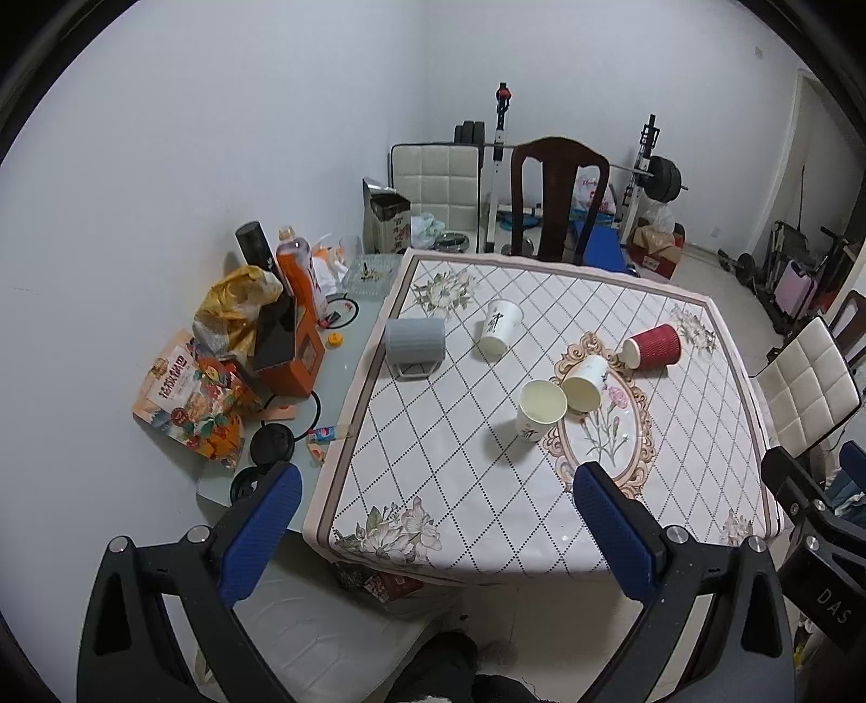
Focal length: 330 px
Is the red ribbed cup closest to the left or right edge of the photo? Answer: right
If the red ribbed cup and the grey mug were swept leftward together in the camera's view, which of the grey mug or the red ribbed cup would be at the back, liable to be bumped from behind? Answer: the red ribbed cup
